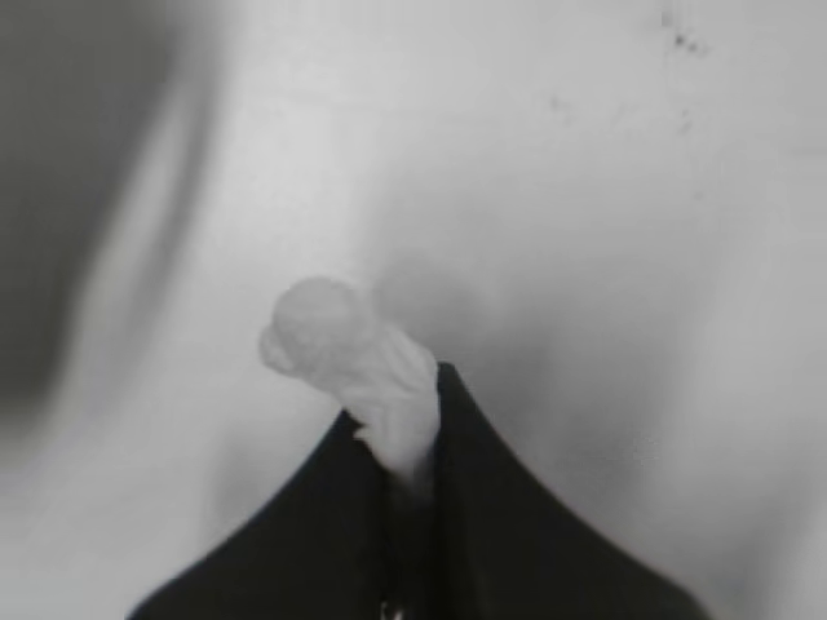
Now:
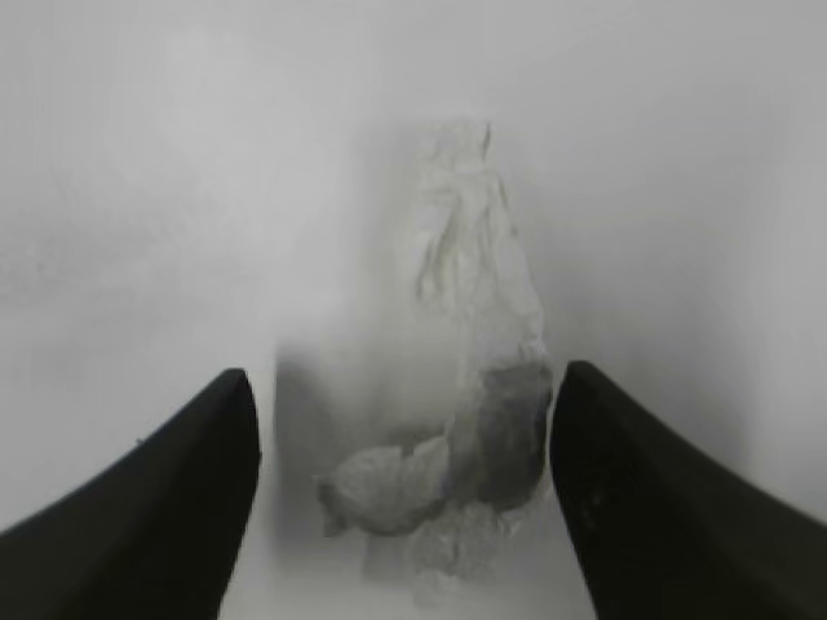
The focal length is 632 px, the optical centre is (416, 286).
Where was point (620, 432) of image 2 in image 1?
on the gripper
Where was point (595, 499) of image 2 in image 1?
on the gripper
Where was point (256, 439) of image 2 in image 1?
on the gripper
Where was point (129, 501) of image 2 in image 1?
on the gripper
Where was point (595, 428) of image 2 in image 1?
on the gripper
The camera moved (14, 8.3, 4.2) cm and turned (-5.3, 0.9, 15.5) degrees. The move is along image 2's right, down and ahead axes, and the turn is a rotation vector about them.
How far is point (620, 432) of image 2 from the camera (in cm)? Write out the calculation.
Same point in image 1: it moves with the camera, so can't triangulate
Depth ≈ 9.3 cm
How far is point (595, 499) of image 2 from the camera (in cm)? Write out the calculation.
Same point in image 1: it moves with the camera, so can't triangulate
Depth ≈ 10.1 cm
